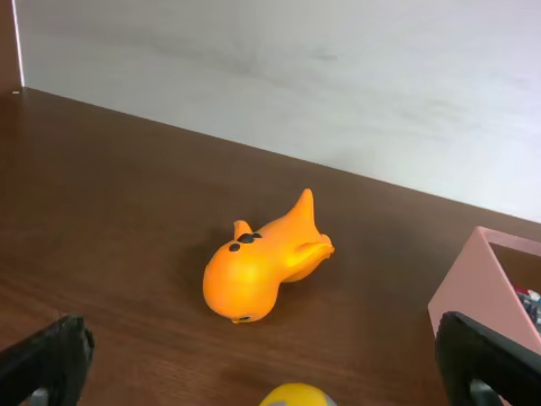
Input: After a 20 inches push forward along its pointing axis, is the end effector still shy of the orange toy seen at <264, 262>? (Y/N)
Output: N
